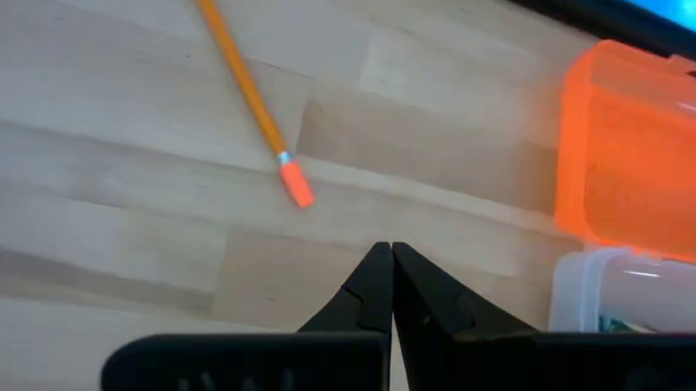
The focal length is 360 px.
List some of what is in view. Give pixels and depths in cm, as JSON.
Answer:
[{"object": "pencil", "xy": [245, 88], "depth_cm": 19.9}]

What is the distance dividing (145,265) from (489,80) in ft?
0.769

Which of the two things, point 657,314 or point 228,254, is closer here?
point 228,254

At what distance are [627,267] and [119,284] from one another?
31.4 cm

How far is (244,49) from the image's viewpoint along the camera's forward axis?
202 millimetres

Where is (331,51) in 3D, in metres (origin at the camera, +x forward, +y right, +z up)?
(0.215, -0.010, 0.086)

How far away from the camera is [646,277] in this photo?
0.250 meters

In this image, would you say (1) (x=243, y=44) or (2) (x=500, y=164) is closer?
(1) (x=243, y=44)

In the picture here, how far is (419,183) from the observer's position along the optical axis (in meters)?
0.221

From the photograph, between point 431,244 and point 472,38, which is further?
point 472,38

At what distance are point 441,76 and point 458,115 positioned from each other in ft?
0.090

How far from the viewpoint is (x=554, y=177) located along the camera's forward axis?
24.8cm

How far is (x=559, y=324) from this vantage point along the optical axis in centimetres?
21.7

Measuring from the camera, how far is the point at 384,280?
0.077 metres

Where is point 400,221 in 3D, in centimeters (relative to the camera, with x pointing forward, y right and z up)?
(21.5, 3.1, -1.5)

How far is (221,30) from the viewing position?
200 millimetres

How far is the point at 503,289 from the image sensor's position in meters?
0.228

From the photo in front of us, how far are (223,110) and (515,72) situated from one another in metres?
0.195
